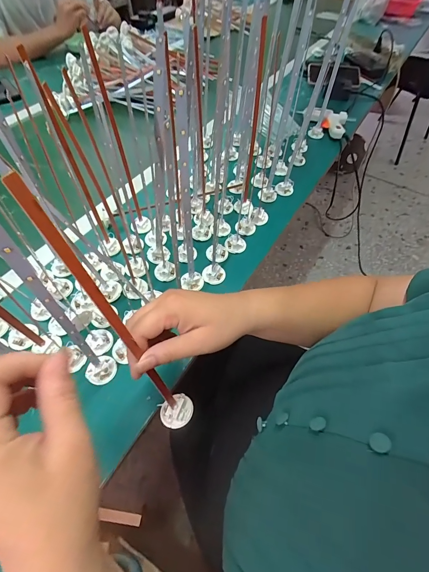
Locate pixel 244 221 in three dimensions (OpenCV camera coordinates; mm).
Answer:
(55, -121, 542)

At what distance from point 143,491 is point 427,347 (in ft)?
3.195

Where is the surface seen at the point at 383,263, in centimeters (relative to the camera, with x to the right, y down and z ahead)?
(82.4, -11.0, 141.3)

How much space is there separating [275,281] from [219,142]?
800mm

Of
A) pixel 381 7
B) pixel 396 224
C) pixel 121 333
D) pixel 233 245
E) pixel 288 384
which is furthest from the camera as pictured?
pixel 396 224

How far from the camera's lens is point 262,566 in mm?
169

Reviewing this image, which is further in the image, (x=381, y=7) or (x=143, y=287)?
(x=381, y=7)

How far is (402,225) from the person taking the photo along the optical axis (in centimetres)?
153.8

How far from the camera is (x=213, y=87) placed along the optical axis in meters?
0.553

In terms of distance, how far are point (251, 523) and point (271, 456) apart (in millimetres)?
41

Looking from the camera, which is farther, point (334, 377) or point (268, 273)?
point (268, 273)

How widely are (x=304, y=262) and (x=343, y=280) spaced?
1.129m

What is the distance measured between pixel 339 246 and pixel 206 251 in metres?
1.176

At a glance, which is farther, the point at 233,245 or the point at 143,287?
the point at 233,245

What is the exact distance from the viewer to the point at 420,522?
140 mm

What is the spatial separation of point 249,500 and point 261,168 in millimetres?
628

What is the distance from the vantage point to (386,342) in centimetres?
22.9

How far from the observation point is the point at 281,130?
2.241 feet

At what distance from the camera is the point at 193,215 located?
1.854 feet

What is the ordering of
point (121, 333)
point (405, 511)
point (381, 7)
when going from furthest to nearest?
point (381, 7) → point (121, 333) → point (405, 511)

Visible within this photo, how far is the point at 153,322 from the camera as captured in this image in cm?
25.7

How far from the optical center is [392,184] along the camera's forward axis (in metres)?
1.706

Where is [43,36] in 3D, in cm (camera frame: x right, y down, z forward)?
(-51.8, -75.6, 87.4)
